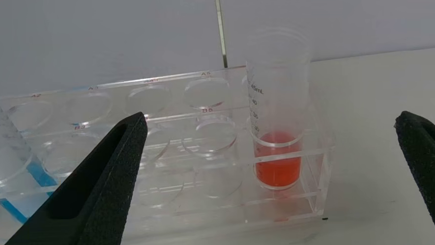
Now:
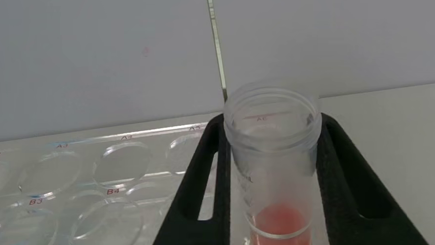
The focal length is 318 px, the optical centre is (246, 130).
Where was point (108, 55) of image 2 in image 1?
[135, 8]
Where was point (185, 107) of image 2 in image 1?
[198, 57]
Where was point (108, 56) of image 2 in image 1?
[135, 9]
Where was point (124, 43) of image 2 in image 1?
out of view
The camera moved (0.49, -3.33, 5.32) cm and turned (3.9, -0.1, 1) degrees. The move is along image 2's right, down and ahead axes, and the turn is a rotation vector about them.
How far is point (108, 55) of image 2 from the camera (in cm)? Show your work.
In image 1: (135, 8)
Lens distortion: small
Without the rotation = (135, 8) rotated by (-3.9, 0.1, -1) degrees = (136, 34)
Disparity in x = 136 - 108 = 28 px
Pixels from centre = 136 - 246 = -110 px
Depth = (focal length * move right - pixels from centre * move ahead) / disparity = (318 * 0.49 - (-110) * 5.32) / 28 = (155.82 - (-585.2)) / 28 = 741.02 / 28 = 26.5 cm
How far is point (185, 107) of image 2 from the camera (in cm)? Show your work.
In image 1: (198, 57)
Lens distortion: small
Without the rotation = (198, 57) rotated by (-3.9, 0.1, -1) degrees = (198, 80)
Disparity in y = 80 - 107 = -27 px
Pixels from centre = 80 - 130 = -50 px
Depth = (focal length * move down - pixels from centre * move ahead) / disparity = (318 * (-3.33) - (-50) * 5.32) / (-27) = (-1058.94 - (-266)) / (-27) = -792.94 / (-27) = 29.4 cm
